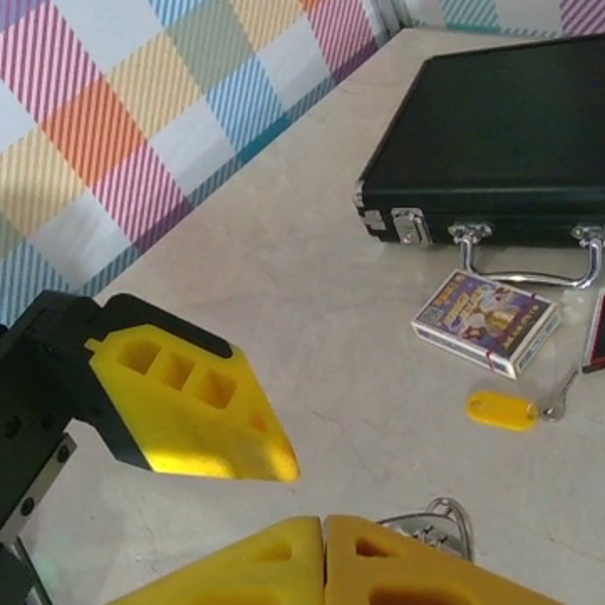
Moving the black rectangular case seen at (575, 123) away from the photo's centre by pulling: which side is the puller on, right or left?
right
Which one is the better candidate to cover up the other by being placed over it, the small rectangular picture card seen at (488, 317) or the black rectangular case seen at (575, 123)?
the black rectangular case
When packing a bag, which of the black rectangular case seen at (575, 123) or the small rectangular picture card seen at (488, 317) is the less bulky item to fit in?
the small rectangular picture card
